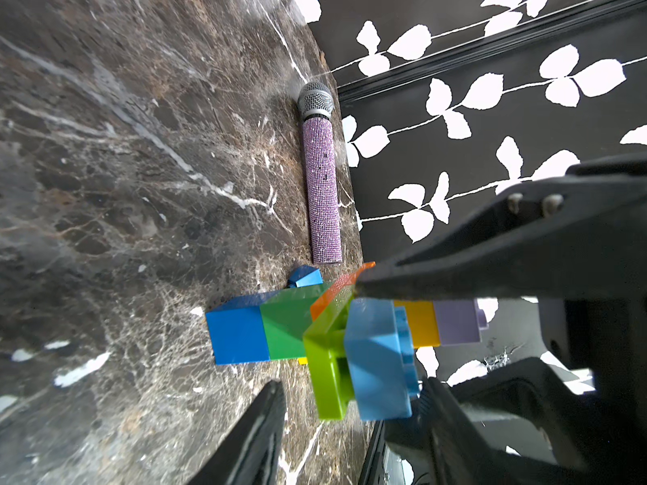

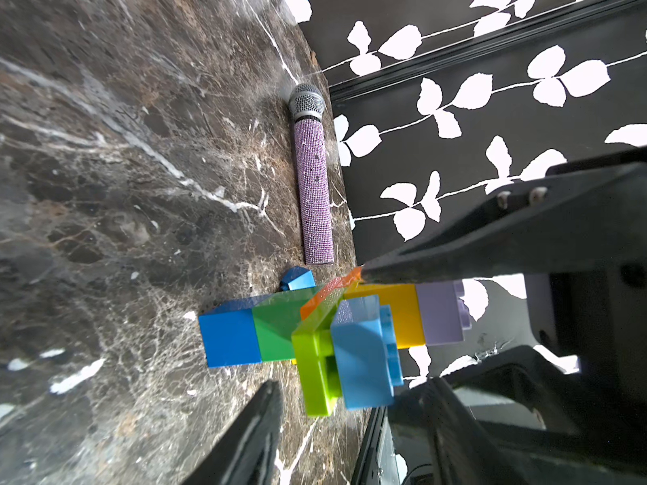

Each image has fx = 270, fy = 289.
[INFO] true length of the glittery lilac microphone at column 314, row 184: 0.230 m
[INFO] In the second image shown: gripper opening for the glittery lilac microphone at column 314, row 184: 0.039 m
